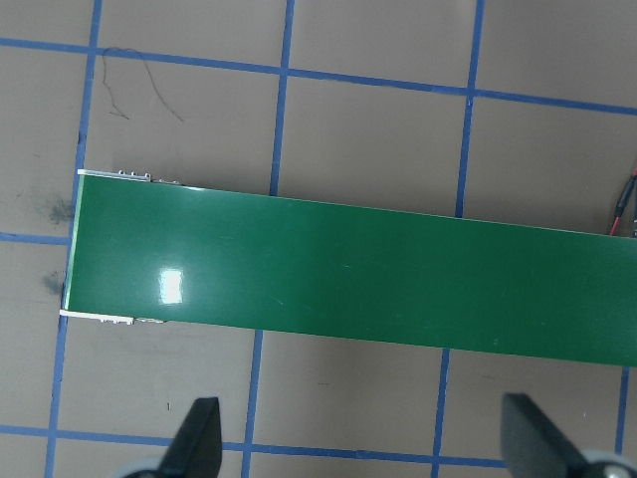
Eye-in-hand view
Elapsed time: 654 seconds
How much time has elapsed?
654 seconds
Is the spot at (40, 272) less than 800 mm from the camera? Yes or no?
Yes.
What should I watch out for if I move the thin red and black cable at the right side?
Move it gently and avoid tugging, since it may be connected to something out of view.
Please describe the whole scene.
A long green strip with metallic edges at its left end lies across a greyish-beige surface marked with a grid of blue lines. Two dark gripper fingers poke in at the bottom of the view, and part of a cable shows at the right edge. The strip has nothing resting on it, only a bright reflection near its left end.
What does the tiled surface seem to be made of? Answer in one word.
Ceramic
